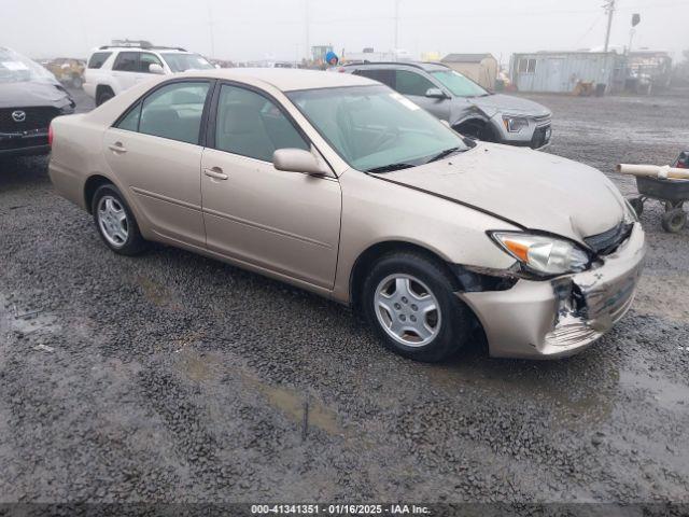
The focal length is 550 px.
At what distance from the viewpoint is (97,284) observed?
430 centimetres

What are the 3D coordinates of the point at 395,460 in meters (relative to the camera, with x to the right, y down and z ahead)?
(0.23, 0.93, 2.51)

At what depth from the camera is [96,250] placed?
4.98m

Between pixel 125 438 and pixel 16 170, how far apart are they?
6.74 meters

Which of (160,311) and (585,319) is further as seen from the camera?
(160,311)

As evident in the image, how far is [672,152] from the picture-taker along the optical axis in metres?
10.2

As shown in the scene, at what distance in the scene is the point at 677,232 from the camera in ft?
18.2

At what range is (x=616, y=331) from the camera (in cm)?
362

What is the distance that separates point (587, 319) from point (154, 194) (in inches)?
123

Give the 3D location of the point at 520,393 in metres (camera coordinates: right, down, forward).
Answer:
(0.96, 0.74, 2.98)

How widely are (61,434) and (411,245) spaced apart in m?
2.03

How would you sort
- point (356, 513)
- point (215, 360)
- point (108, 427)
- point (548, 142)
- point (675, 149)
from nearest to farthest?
point (356, 513)
point (108, 427)
point (215, 360)
point (548, 142)
point (675, 149)

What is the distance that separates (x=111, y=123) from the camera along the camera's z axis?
4.48 m

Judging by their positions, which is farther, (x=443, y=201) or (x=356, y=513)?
(x=443, y=201)

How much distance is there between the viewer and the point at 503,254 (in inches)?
110

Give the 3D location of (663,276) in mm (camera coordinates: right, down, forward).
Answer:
(2639, 147, 4516)

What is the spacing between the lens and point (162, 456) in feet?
8.34

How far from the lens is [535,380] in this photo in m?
3.09

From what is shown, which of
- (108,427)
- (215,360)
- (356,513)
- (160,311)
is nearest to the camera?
(356,513)

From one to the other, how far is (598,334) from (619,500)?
948 mm

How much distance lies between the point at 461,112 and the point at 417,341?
6076mm

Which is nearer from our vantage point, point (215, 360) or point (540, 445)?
point (540, 445)

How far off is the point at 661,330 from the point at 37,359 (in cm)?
399
